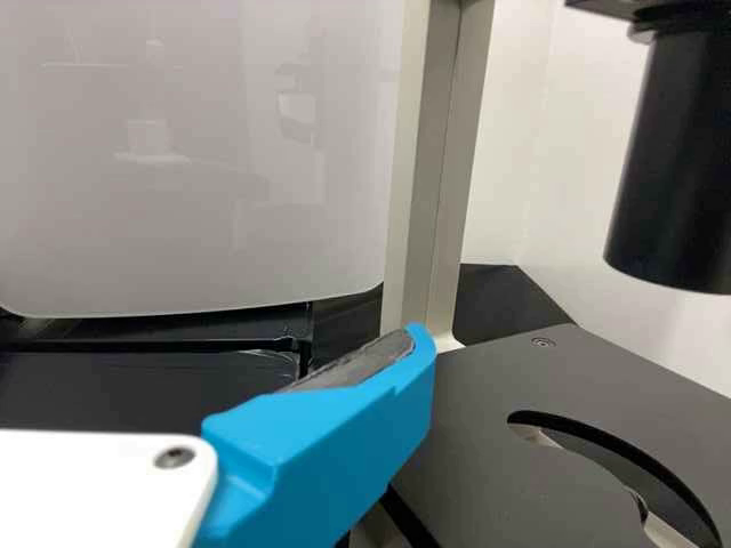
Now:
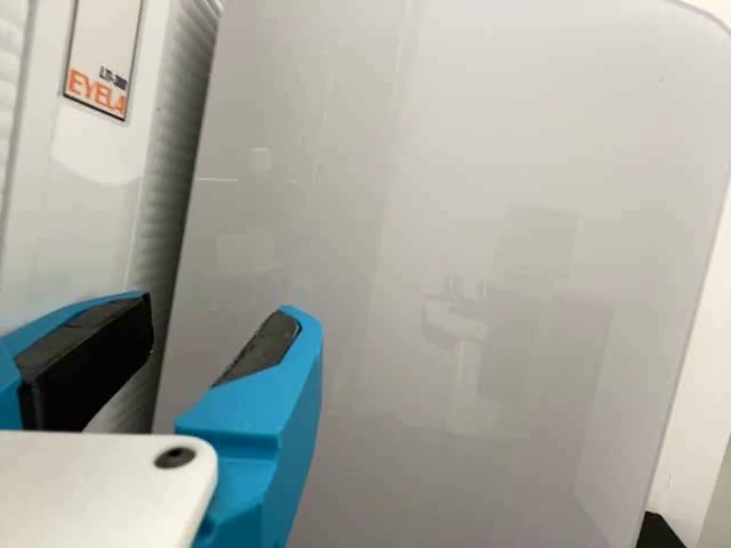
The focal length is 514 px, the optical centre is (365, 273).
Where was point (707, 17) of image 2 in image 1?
out of view
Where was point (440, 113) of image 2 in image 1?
out of view
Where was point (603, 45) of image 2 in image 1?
out of view
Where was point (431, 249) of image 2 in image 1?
out of view
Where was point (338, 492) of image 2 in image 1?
[136, 172]
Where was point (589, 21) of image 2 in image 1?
out of view
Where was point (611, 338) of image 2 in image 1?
out of view
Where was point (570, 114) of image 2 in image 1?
out of view
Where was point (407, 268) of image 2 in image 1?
out of view
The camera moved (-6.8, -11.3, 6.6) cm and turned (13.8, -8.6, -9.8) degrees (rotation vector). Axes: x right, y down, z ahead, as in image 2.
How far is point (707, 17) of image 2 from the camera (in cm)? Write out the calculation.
In image 1: out of view, so can't triangulate
Depth ≈ 23.1 cm
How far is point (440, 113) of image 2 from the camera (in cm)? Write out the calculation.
In image 1: out of view, so can't triangulate
Depth ≈ 23.3 cm
